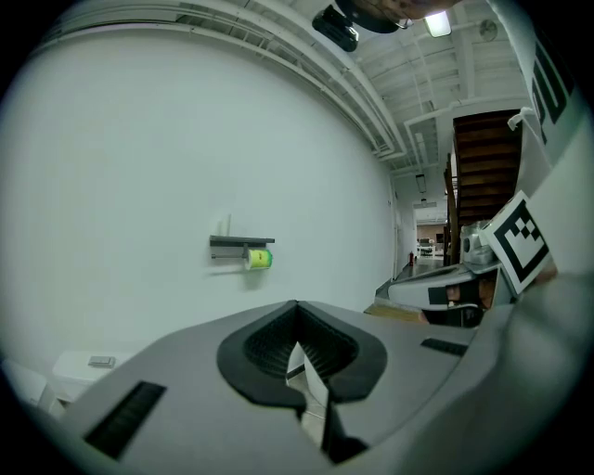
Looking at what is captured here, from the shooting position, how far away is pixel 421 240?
13.608 ft

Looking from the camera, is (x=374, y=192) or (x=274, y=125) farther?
(x=374, y=192)

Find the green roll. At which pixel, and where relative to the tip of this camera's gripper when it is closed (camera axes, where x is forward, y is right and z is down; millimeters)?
[260,260], offset (496, -172, 55)

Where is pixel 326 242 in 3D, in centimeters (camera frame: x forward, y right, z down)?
(106.0, 22.3, 5.1)

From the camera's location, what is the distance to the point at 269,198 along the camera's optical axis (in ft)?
2.497

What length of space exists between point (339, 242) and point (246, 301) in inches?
33.59

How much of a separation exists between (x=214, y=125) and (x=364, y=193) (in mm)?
1581

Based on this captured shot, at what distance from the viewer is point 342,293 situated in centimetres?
121.6

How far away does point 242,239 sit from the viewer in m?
0.571

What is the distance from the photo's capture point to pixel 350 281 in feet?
4.259

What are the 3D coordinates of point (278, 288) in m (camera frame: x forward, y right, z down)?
(0.794, -0.108, 0.314)

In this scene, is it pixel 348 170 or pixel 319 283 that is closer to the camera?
pixel 319 283

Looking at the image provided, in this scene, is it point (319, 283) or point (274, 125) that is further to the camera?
point (319, 283)

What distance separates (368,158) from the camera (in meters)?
1.753

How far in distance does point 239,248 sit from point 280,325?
0.631 m

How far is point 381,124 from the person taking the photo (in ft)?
4.627

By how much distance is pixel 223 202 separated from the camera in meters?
0.605

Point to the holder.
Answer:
(242, 242)

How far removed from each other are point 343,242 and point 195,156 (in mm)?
1210
